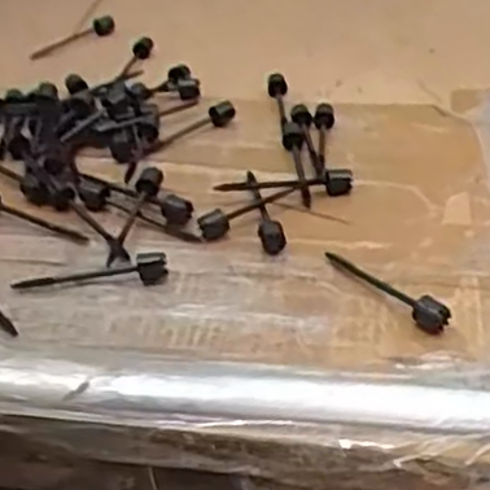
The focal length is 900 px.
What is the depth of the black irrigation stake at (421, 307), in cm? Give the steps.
Edge pixels: (325, 252), (446, 325)
Actual span ≈ 7.7 cm
Apparent span = √((446 - 325)² + (325 - 252)²) = 141 px
Distance from the camera = focal length · actual span / apparent span = 900 · 7.7 / 141 = 49.1 cm
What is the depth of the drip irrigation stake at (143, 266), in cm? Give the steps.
Edge pixels: (10, 286), (166, 266)
Actual span ≈ 9.0 cm
Apparent span = √((166 - 10)² + (286 - 266)²) = 157 px
Distance from the camera = focal length · actual span / apparent span = 900 · 9.0 / 157 = 51.6 cm
